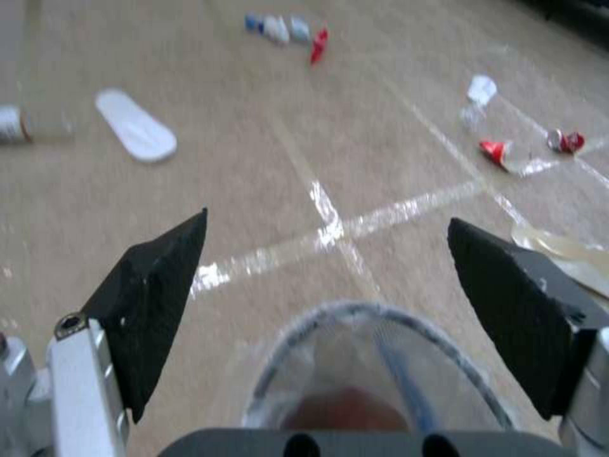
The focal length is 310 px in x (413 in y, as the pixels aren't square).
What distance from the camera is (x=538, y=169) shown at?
1.062m

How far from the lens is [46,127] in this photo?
0.709 metres

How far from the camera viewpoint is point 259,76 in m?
1.049

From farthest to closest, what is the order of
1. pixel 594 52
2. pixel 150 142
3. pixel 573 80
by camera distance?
1. pixel 594 52
2. pixel 573 80
3. pixel 150 142

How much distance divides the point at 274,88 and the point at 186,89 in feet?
0.901

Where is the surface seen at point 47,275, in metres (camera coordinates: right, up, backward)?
(-0.443, -0.066, -0.521)

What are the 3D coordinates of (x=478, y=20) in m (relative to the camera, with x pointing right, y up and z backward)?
(1.136, 1.013, -2.036)

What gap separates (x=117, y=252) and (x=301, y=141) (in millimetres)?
508

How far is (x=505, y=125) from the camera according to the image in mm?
1211

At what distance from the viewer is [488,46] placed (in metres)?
1.757

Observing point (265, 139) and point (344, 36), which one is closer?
point (265, 139)

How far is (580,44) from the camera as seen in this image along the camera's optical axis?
7.146ft

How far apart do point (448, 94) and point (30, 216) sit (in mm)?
1368

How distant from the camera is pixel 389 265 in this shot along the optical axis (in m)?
0.682

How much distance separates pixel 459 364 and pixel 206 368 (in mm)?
376

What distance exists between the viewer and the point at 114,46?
3.215ft

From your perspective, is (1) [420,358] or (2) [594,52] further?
(2) [594,52]

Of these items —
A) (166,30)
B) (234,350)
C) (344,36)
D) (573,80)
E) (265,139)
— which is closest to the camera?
(234,350)

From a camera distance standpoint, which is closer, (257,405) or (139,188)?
(257,405)

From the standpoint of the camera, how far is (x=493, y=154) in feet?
3.317

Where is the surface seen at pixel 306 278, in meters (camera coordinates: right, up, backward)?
(0.002, -0.080, -0.621)

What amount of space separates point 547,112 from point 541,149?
13.45 inches

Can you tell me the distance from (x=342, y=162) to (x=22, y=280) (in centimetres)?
70.8
